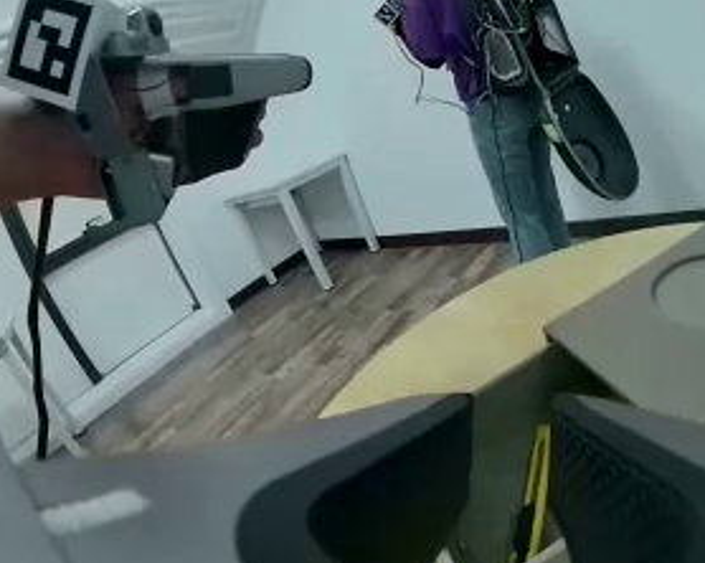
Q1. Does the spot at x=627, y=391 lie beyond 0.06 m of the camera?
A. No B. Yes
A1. B

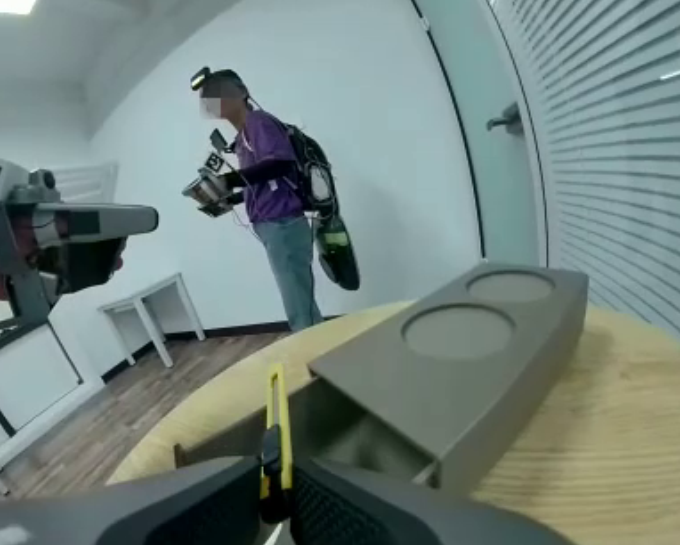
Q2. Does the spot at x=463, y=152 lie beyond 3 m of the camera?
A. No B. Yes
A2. A

